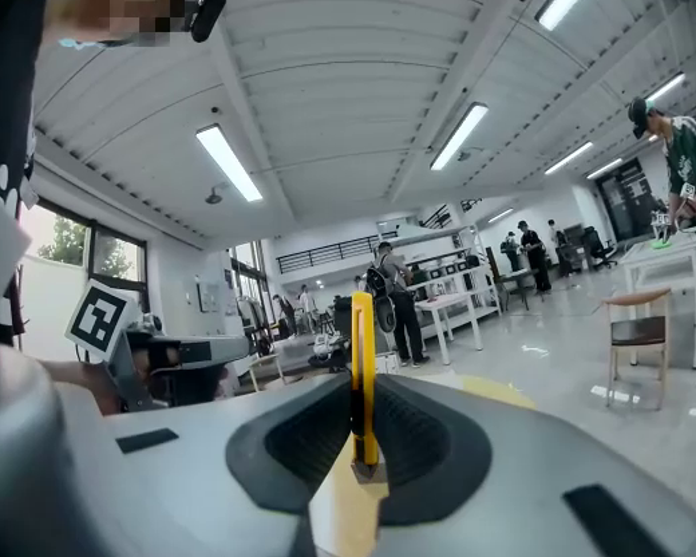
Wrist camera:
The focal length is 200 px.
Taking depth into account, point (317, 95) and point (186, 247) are 3.37 meters apart.
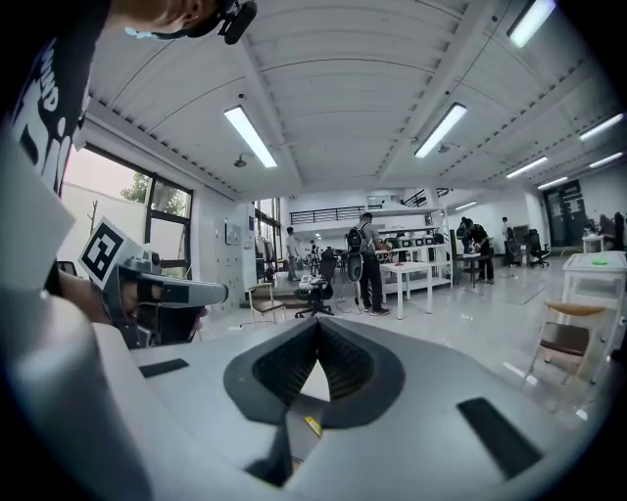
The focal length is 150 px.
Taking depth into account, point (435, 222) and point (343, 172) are 2.61 meters apart.
